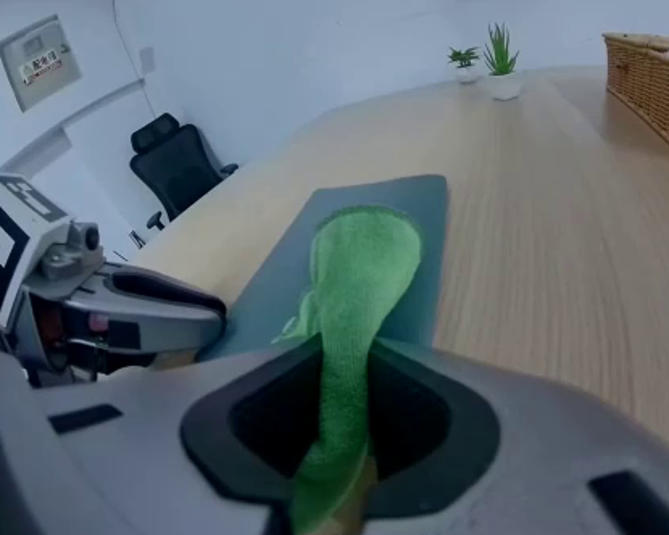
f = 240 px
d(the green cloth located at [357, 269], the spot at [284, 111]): 45.4 inches
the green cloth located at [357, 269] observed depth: 4.2 inches
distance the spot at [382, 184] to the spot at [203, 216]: 14.5 inches
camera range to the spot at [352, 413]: 3.7 inches
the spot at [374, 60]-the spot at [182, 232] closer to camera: the spot at [182, 232]
